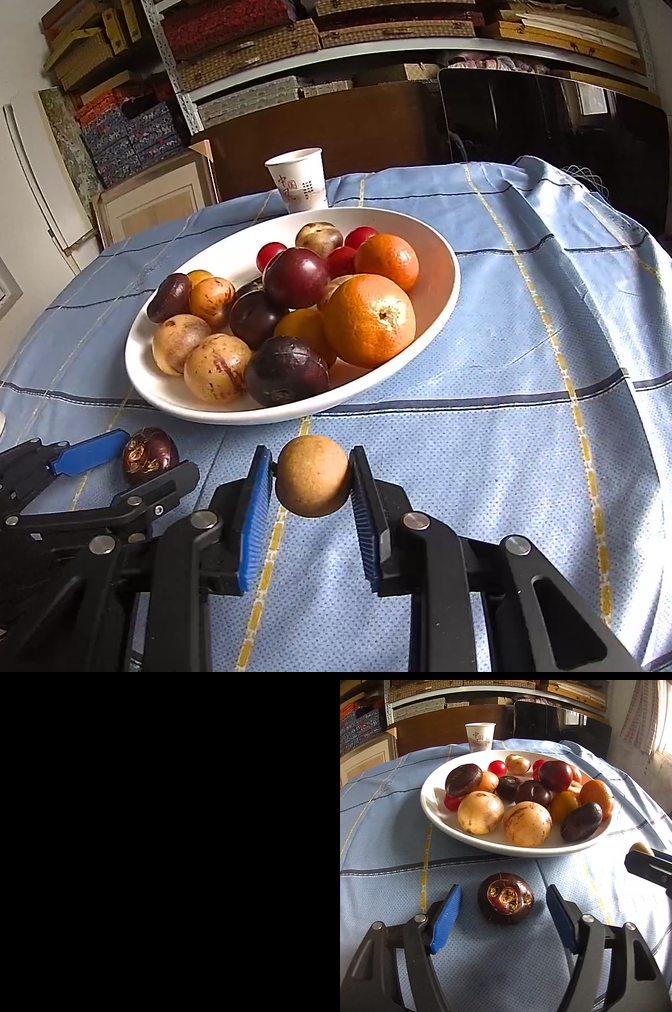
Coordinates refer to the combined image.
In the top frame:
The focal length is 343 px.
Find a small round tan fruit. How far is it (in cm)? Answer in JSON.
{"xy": [313, 476], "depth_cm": 10.7}
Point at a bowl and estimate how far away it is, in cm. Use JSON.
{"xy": [441, 292], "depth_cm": 20.0}
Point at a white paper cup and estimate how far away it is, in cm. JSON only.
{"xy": [298, 179], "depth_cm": 36.8}
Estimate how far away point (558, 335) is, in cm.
18.4
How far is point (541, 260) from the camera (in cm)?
23.6
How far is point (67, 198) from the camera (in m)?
1.117
